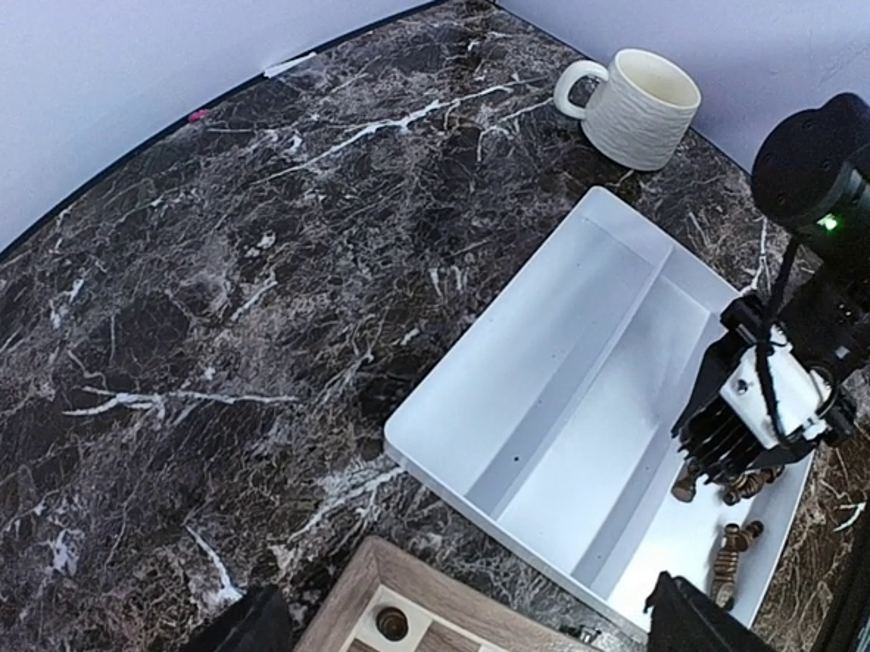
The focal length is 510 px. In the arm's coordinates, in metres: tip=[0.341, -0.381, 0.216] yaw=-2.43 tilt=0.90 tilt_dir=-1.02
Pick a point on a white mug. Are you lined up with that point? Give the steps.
White mug: at (636, 117)
Spot straight below the gripper: (405, 595)
Offset right in the image ≈ 0.185 m
Offset up in the image ≈ 0.371 m
Image right, in the arm's axes = (cos(yaw), sin(yaw)) = (cos(-2.43), sin(-2.43)) = (-0.757, -0.653)
Image up, in the arm's axes = (-sin(yaw), cos(yaw)) = (0.653, -0.757)
Move = offset right × image right + offset up × image up = 0.185 × (-0.757, -0.653) + 0.371 × (0.653, -0.757) = (0.102, -0.402) m
Goal = tip + move = (0.341, -0.381) + (0.102, -0.402) = (0.443, -0.783) m
Length of the move = √(0.102² + (-0.402)²) = 0.415 m
Lined up (within 0.02 m)? 0.415 ≥ 0.02, so no
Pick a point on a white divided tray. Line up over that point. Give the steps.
White divided tray: at (538, 426)
Spot straight below the gripper: (405, 595)
Offset right in the image ≈ 0.085 m
Offset up in the image ≈ 0.106 m
Image right, in the arm's axes = (cos(yaw), sin(yaw)) = (cos(-2.43), sin(-2.43)) = (-0.757, -0.653)
Image up, in the arm's axes = (-sin(yaw), cos(yaw)) = (0.653, -0.757)
Move = offset right × image right + offset up × image up = 0.085 × (-0.757, -0.653) + 0.106 × (0.653, -0.757) = (0.005, -0.136) m
Goal = tip + move = (0.341, -0.381) + (0.005, -0.136) = (0.346, -0.517) m
Length of the move = √(0.005² + (-0.136)²) = 0.136 m
Already lined up (within 0.02 m)? 0.136 ≥ 0.02, so no
